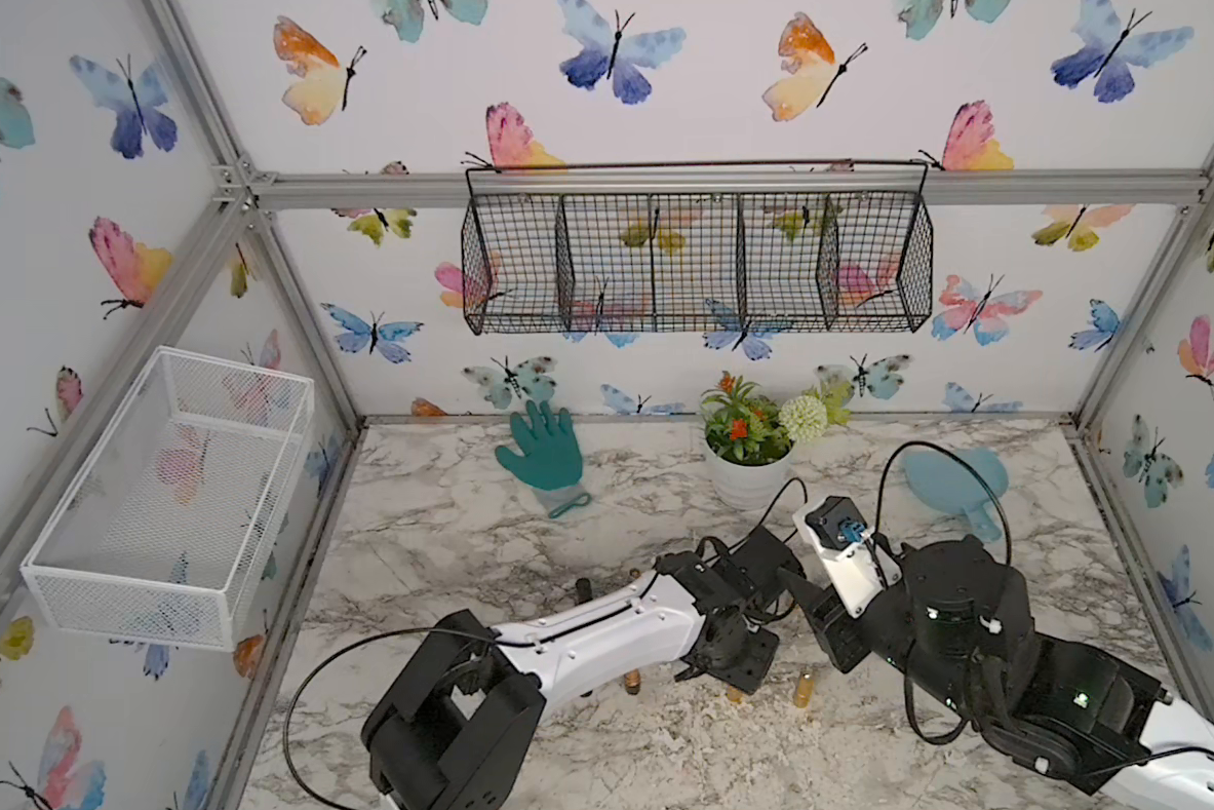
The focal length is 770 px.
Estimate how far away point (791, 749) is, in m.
0.900
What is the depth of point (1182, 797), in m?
0.448
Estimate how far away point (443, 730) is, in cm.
51.1
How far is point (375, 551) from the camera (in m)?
1.077
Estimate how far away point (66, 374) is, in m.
0.728
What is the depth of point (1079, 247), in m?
1.046
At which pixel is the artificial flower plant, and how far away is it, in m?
(742, 424), 1.000 m
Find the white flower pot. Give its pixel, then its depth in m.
(750, 487), 1.074 m
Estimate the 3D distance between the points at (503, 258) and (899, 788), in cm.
81.0
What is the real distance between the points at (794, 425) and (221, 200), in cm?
74.4
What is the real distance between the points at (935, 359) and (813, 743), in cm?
61.0
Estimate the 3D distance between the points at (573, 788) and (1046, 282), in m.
0.909
